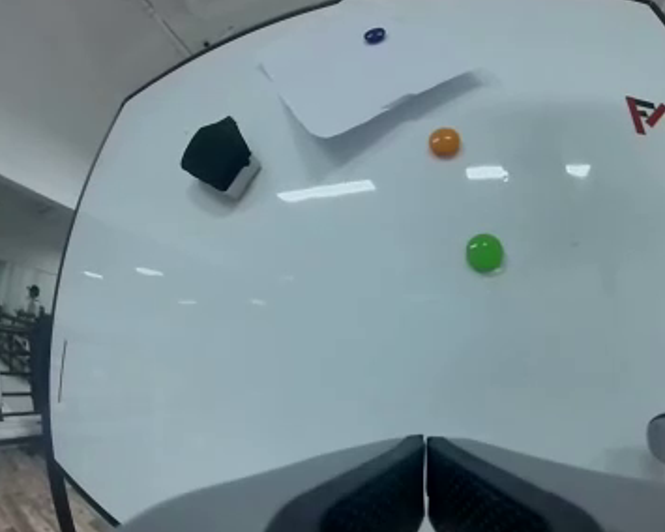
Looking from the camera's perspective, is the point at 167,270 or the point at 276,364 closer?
the point at 276,364

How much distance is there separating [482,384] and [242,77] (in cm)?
54.8

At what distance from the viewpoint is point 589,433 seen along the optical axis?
0.130 meters

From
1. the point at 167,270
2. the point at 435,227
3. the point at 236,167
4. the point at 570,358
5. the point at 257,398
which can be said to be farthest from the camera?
the point at 167,270

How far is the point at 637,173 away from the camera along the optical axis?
0.526ft

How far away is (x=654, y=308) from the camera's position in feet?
0.422

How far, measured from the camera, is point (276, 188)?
323 millimetres

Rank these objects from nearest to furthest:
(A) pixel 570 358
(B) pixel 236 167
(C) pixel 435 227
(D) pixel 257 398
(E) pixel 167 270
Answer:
1. (A) pixel 570 358
2. (C) pixel 435 227
3. (D) pixel 257 398
4. (B) pixel 236 167
5. (E) pixel 167 270

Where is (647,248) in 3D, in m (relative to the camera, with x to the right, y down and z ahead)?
(0.257, -0.024, 0.143)

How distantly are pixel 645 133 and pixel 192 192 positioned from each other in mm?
549

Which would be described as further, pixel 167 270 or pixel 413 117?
pixel 167 270

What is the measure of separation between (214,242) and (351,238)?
174 millimetres

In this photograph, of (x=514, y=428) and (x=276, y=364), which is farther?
(x=276, y=364)

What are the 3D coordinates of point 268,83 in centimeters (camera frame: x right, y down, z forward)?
(-10.6, -26.8, 40.4)

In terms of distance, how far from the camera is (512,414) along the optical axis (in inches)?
6.39

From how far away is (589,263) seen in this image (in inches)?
6.51

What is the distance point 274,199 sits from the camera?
1.048ft

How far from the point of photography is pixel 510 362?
0.572 ft

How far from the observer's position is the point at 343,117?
27.8 centimetres

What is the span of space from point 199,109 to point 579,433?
2.157 ft

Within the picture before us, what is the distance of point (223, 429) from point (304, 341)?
5.28 inches

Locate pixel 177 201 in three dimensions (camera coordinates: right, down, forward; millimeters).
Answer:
(-222, -92, 404)

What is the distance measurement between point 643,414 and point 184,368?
17.76 inches
